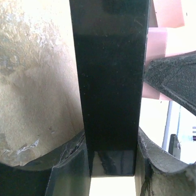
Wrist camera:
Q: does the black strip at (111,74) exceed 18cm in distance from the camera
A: No
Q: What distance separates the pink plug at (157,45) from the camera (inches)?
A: 3.6in
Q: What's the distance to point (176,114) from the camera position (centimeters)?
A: 43.2cm
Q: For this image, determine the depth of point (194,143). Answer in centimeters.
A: 67.0cm
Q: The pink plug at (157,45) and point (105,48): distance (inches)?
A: 1.4in
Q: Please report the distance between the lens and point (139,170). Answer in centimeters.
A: 9.0cm
